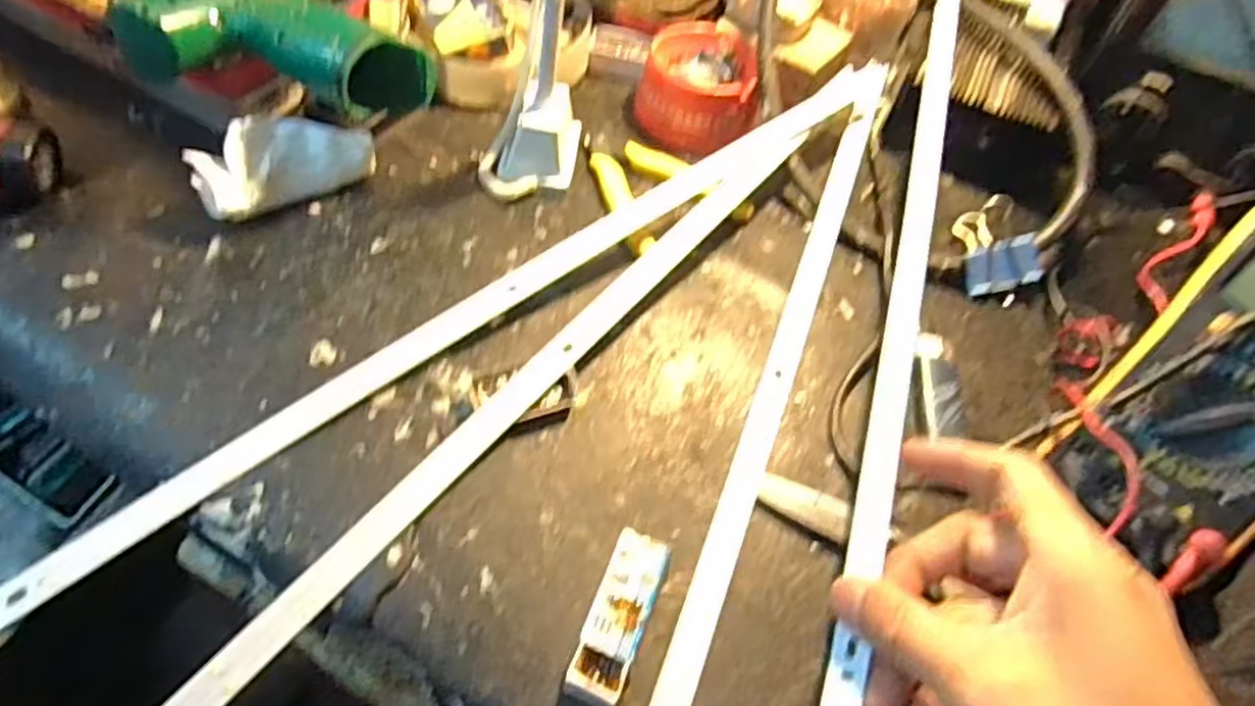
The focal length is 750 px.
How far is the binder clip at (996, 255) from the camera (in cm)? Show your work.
Endpoints: (999, 194), (999, 295)
Real size ≈ 6.1 cm
Size in the image = 295 - 194 = 101 px
Distance from the camera = focal length × real size / size in the image = 750 × 6.1 / 101 = 45.3 cm
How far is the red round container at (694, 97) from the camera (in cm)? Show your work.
Endpoints: (694, 20), (694, 157)
Real size ≈ 9.4 cm
Size in the image = 157 - 20 = 137 px
Distance from the camera = focal length × real size / size in the image = 750 × 9.4 / 137 = 51.5 cm
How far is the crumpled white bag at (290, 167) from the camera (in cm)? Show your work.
Endpoints: (193, 189), (369, 133)
Real size ≈ 10.4 cm
Size in the image = √((369 - 193)² + (189 - 133)²) = 185 px
Distance from the camera = focal length × real size / size in the image = 750 × 10.4 / 185 = 42.2 cm
